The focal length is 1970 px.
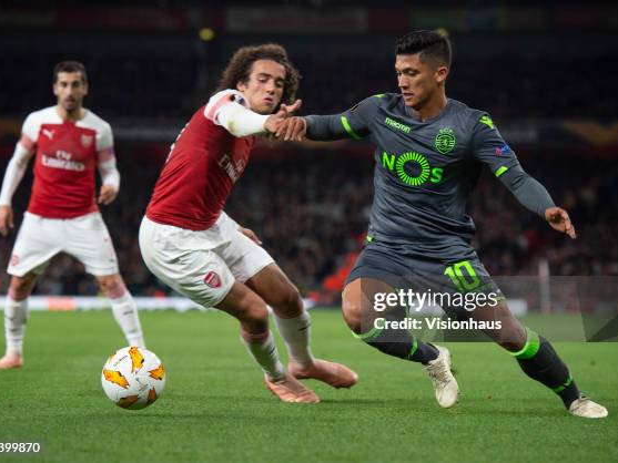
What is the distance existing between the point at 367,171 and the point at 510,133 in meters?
6.84

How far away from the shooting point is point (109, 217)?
5560 cm

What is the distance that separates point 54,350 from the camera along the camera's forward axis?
2146 centimetres

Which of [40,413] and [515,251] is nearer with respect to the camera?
[40,413]

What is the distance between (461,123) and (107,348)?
1184cm

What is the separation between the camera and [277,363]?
12.9 meters

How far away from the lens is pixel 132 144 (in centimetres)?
5776

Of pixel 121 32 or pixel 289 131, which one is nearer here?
pixel 289 131

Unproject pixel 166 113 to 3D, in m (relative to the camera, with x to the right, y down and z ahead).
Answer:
(-4.25, -3.53, 58.86)

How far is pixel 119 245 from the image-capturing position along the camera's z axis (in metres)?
51.4

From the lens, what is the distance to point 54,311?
3966 cm

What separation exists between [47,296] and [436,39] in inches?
1348

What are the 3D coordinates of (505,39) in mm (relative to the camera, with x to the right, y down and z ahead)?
(6553, -6423, 65720)

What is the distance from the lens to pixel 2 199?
1753cm

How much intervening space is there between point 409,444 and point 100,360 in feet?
33.4

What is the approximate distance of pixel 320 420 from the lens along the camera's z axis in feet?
36.4

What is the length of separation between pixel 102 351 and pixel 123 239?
30.0 m

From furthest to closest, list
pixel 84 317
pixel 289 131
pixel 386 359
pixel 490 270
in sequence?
pixel 490 270, pixel 84 317, pixel 386 359, pixel 289 131

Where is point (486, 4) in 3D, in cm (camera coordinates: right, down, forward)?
(566, -723, 6278)

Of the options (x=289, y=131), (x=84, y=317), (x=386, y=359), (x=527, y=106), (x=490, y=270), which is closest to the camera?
(x=289, y=131)

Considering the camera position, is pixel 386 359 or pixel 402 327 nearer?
pixel 402 327

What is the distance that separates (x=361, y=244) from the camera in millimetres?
51038

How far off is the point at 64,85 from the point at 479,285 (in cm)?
696
